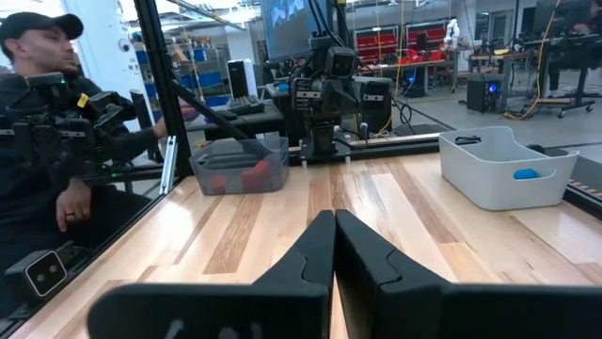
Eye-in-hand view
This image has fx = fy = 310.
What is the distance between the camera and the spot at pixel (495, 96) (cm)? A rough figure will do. It's roughly 388 cm from the lens.
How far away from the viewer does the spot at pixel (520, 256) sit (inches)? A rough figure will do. It's about 14 in away.
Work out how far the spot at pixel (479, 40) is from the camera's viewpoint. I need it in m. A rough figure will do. Somewhere near 4.12 m.
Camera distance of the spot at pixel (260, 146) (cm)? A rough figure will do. Approximately 74 cm.
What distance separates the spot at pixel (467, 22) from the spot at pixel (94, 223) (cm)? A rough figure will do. That's roughly 481 cm.
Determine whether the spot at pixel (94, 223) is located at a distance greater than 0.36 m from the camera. Yes
